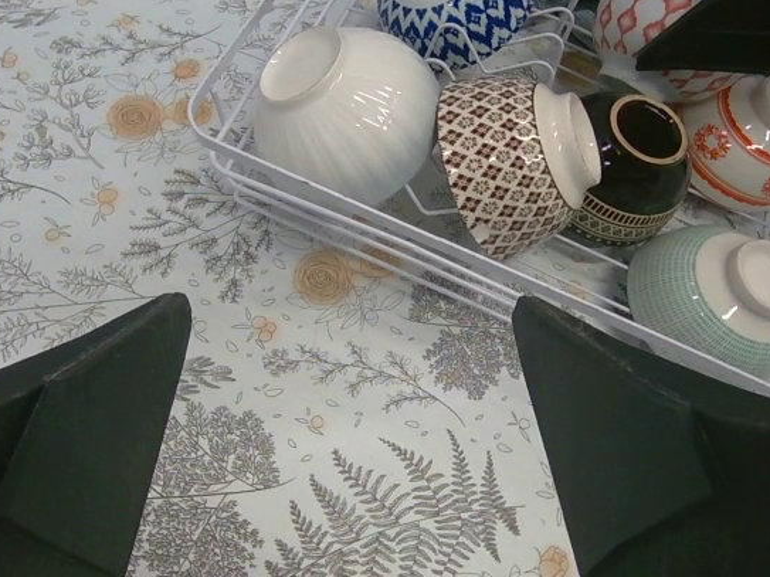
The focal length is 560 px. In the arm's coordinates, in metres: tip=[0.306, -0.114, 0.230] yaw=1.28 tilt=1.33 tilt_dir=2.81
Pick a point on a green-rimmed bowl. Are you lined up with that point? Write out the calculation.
Green-rimmed bowl: pixel (725, 292)
Going straight down, the gripper lands at: (299, 419)
Error right in the picture ≈ 0.243 m
Error up in the picture ≈ 0.067 m
Picture right, in the arm's axes = (cos(yaw), sin(yaw)) = (cos(1.28), sin(1.28)) = (0.287, 0.958)
Picture up, in the arm's axes = (-sin(yaw), cos(yaw)) = (-0.958, 0.287)
Move = error right · picture right + error up · picture up = 0.243 · (0.287, 0.958) + 0.067 · (-0.958, 0.287) = (0.006, 0.252) m
Goal = tip + move = (0.306, -0.114) + (0.006, 0.252) = (0.312, 0.138) m
Length of the move = √(0.006² + 0.252²) = 0.252 m
Lined up (within 0.02 m)? 0.252 ≥ 0.02, so no
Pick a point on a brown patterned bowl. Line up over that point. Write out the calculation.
Brown patterned bowl: pixel (516, 141)
Going straight down, the gripper lands at: (299, 419)
Error right in the picture ≈ 0.100 m
Error up in the picture ≈ 0.126 m
Picture right, in the arm's axes = (cos(yaw), sin(yaw)) = (cos(1.28), sin(1.28)) = (0.287, 0.958)
Picture up, in the arm's axes = (-sin(yaw), cos(yaw)) = (-0.958, 0.287)
Move = error right · picture right + error up · picture up = 0.100 · (0.287, 0.958) + 0.126 · (-0.958, 0.287) = (-0.092, 0.132) m
Goal = tip + move = (0.306, -0.114) + (-0.092, 0.132) = (0.214, 0.018) m
Length of the move = √((-0.092)² + 0.132²) = 0.161 m
Lined up before the move (within 0.02 m)? 0.161 ≥ 0.02, so no
